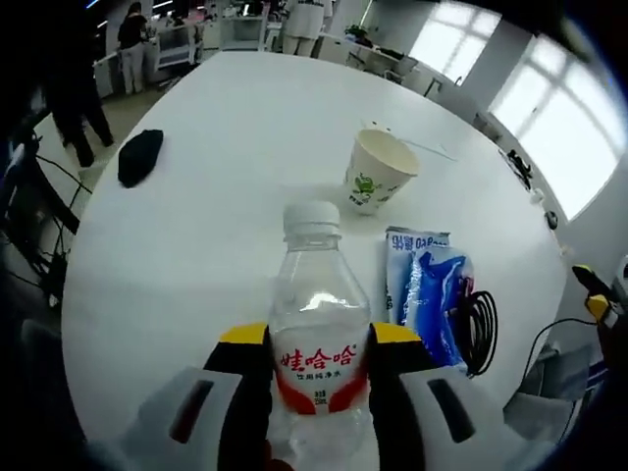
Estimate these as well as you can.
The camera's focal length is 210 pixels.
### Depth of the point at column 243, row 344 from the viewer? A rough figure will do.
8 cm

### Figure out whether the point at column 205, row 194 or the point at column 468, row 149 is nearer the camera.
the point at column 205, row 194

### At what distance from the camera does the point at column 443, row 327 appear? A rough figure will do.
16 cm

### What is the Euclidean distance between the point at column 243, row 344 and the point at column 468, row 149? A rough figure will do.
83 cm

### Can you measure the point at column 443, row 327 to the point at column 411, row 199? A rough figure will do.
19 cm

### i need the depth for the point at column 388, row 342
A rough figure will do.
8 cm

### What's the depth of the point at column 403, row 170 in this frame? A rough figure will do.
19 cm

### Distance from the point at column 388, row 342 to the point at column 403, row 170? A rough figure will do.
16 cm

